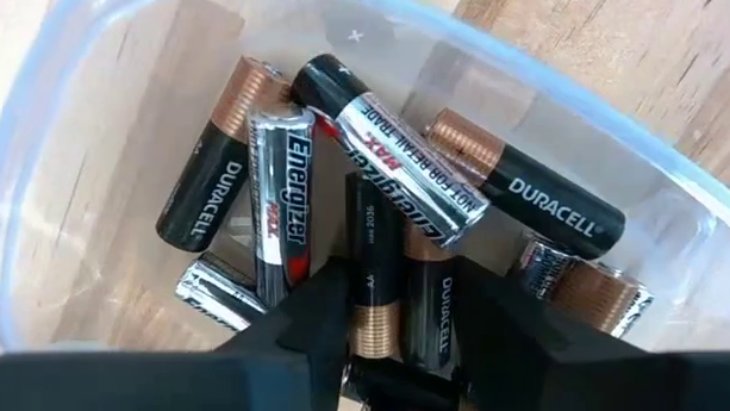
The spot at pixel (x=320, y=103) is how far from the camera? about 3.2 in
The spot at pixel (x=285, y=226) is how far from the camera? about 3.3 in
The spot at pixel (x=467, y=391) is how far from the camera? about 3.6 in
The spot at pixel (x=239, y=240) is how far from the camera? about 4.4 in
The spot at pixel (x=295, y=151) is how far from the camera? about 3.2 in
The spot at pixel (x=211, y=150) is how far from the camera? about 3.6 in
